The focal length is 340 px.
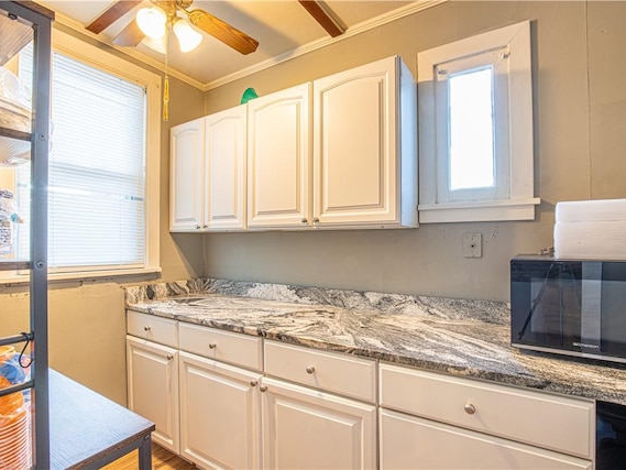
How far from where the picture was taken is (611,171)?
4.71 ft

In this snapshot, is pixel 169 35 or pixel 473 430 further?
pixel 169 35

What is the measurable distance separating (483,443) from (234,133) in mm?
1932

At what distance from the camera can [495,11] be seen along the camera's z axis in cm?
166

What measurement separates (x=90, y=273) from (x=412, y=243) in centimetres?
187

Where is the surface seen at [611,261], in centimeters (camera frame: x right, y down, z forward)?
(88, 8, 104)

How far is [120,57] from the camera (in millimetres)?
2198

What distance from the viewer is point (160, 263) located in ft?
7.93

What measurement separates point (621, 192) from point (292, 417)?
163cm

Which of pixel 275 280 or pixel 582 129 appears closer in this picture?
pixel 582 129

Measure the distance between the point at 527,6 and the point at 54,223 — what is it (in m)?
2.63

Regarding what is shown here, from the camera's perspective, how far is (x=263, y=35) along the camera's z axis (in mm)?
2092

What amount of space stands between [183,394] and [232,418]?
1.21 feet

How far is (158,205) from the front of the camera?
2413 millimetres

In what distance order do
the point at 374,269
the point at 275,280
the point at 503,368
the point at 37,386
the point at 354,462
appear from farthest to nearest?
the point at 275,280 > the point at 374,269 > the point at 354,462 > the point at 503,368 > the point at 37,386

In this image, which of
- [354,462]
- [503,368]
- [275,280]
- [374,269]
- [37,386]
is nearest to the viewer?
[37,386]

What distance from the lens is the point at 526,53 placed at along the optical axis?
1.57m

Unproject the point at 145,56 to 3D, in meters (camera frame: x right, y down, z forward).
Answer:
(-1.14, -1.21, 2.31)

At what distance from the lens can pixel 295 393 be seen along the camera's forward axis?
144 cm

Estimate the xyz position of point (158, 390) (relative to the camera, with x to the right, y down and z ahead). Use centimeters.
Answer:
(-89, 89, 195)

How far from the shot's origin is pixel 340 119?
173 centimetres

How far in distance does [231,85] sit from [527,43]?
6.29 feet

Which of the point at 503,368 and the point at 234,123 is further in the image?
the point at 234,123
